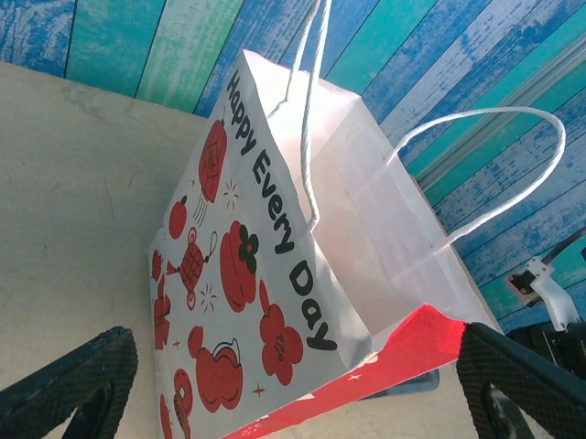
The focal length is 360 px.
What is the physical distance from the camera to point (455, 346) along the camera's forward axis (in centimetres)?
19.6

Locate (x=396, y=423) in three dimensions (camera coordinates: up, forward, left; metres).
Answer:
(-0.261, 0.454, -0.131)

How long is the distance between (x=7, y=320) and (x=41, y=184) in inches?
6.01

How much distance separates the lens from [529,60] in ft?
2.433

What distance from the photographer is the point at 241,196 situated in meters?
0.222

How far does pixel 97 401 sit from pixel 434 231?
0.688ft

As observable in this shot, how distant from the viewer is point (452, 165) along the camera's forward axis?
93.4cm

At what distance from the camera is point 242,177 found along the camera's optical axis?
22.2 cm

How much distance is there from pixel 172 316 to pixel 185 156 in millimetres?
293

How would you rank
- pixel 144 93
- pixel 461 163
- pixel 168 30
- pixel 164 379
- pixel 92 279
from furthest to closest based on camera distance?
pixel 461 163 > pixel 144 93 > pixel 168 30 > pixel 92 279 > pixel 164 379

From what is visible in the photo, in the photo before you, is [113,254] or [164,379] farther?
[113,254]

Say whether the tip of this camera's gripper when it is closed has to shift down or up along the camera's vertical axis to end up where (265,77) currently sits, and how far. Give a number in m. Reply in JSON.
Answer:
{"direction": "up", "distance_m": 0.134}

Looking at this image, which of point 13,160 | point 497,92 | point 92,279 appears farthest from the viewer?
point 497,92

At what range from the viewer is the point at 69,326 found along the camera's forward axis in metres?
0.320

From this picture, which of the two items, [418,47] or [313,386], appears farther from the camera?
[418,47]

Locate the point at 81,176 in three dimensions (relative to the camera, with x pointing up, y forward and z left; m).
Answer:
(0.051, 0.415, 0.250)

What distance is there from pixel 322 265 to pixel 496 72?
78.9 cm

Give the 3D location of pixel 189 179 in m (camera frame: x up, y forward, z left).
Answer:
(0.034, 0.300, 0.088)

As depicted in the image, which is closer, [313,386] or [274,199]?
[313,386]

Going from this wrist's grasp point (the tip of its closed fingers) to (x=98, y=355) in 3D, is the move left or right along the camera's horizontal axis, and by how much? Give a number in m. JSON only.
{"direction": "left", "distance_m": 0.044}

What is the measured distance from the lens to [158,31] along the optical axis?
495mm

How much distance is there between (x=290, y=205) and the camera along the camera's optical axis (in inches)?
6.97

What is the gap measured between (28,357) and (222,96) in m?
0.266

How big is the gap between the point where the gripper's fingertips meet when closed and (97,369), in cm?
4.7

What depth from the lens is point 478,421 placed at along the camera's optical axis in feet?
0.282

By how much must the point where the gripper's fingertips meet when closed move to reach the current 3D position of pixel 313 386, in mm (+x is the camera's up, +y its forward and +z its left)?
(-41, 63, -8)

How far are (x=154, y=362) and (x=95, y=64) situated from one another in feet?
1.380
